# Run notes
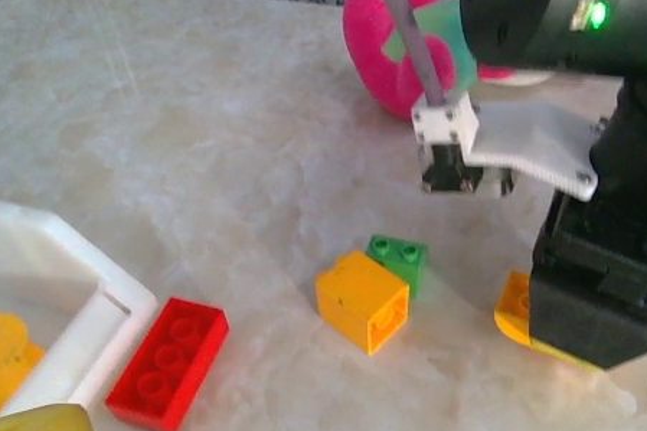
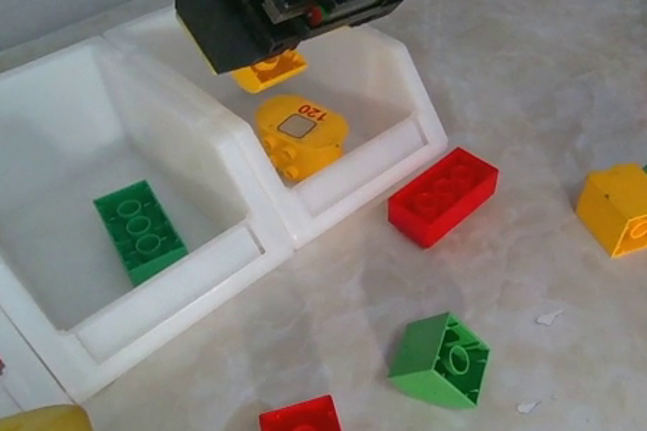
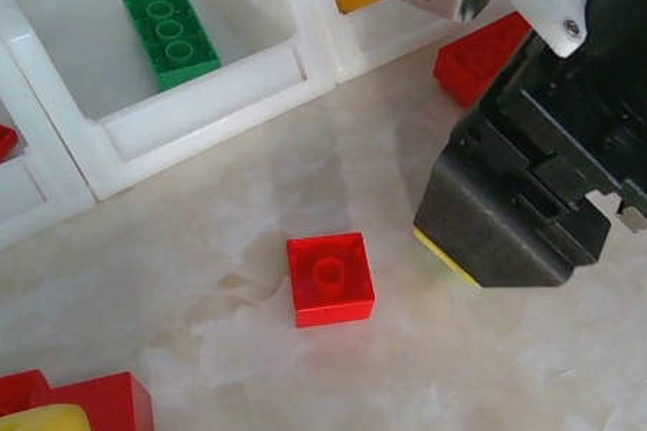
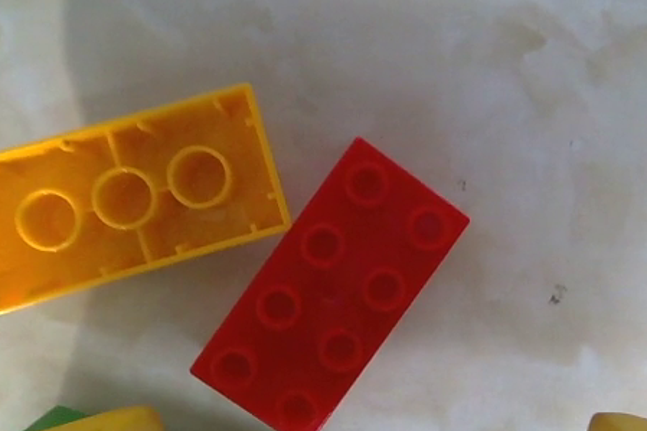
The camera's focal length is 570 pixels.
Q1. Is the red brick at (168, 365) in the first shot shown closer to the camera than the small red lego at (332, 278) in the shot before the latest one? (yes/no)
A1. No.

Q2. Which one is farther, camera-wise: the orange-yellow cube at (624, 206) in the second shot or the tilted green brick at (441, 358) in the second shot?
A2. orange-yellow cube

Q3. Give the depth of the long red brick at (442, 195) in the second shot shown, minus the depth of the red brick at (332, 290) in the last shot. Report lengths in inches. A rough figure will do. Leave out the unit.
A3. 8

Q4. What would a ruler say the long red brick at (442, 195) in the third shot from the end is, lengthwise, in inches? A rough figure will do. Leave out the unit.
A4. 3

